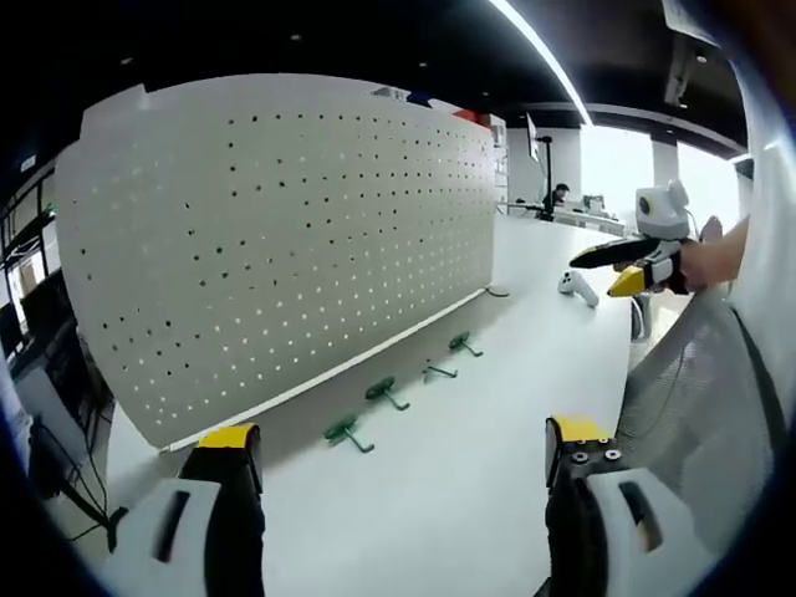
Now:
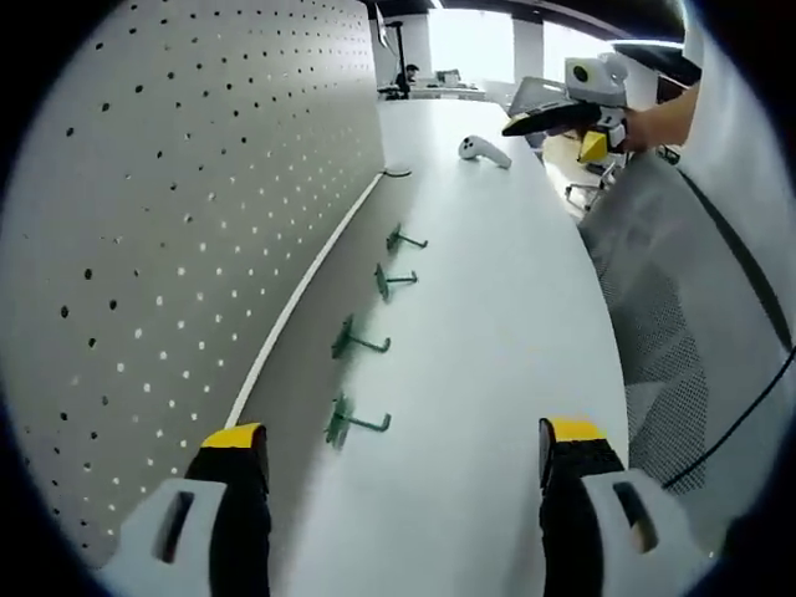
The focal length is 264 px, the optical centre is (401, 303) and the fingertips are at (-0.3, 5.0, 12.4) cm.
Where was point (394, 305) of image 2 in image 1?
[429, 387]
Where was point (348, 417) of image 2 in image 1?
[349, 433]
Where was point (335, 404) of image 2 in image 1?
[346, 421]
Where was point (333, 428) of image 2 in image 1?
[336, 433]
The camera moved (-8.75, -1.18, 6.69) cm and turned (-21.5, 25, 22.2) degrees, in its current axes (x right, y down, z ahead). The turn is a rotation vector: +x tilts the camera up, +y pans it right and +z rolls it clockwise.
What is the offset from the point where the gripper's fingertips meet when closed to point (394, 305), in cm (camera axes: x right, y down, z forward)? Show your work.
Same point in image 1: (429, 387)
Lens distortion: small
Without the rotation = (429, 387) rotated by (21.5, -25, -22.2) degrees = (324, 293)
Disparity in x = 324 - 394 = -70 px
Pixels from centre = 324 - 401 = -77 px
Depth = (focal length * move right - pixels from centre * move ahead) / disparity = (264 * (-8.75) - (-77) * 6.69) / (-70) = (-2310 - (-515.13)) / (-70) = -1794.87 / (-70) = 25.6 cm
Right of the camera = (x - centre x) * depth / focal length = (394 - 401) * 25.6 / 264 = -0.7 cm
Down from the camera = (y - centre y) * depth / focal length = (305 - 303) * 25.6 / 264 = 0.2 cm
From the fingertips = (right, down, depth) - fingertips = (-0.7, 0.2, 25.6) - (-0.3, 5.0, 12.4) = (-0.4, -4.8, 13.2) cm
Would closing now pinch that exact spot? no
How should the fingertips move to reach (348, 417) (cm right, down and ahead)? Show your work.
Same point in image 1: (349, 433)
Lens distortion: too large to triangulate
Depth ≈ 19.2 cm
Right of the camera ≈ -4.2 cm
Down from the camera ≈ 9.0 cm
From the fingertips = (right, down, depth) - fingertips = (-4.2, 9.0, 19.2) - (-0.3, 5.0, 12.4) = (-3.9, 4.0, 6.8) cm
Would closing now pinch that exact spot? no
